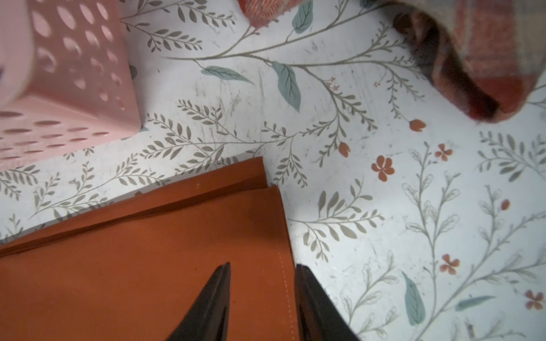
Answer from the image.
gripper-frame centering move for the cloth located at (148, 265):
9.0 centimeters to the left / 3.8 centimeters down
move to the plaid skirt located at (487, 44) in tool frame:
13.2 centimeters to the right / 9.8 centimeters up / 7.2 centimeters forward
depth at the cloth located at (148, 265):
14.5 centimeters
